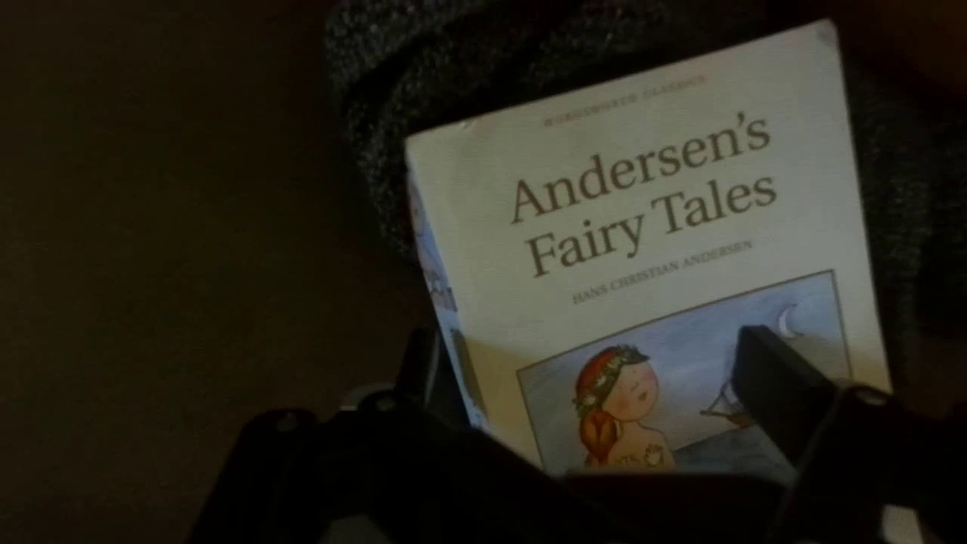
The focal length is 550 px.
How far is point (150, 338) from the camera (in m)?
0.146
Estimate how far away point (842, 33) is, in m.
0.188
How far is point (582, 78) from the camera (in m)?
0.158
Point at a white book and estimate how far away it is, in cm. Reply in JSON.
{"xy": [650, 189], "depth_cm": 16.3}
